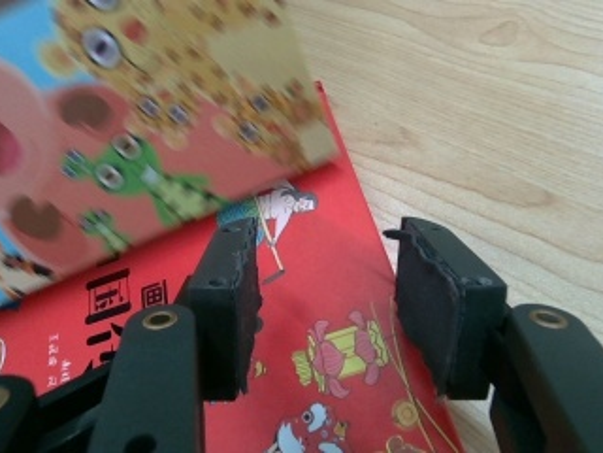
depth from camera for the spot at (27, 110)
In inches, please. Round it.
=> The camera is 4 in from the spot at (27, 110).
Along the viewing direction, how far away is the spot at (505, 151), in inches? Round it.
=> The depth is 5 in.
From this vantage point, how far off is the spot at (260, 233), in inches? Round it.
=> 5 in.
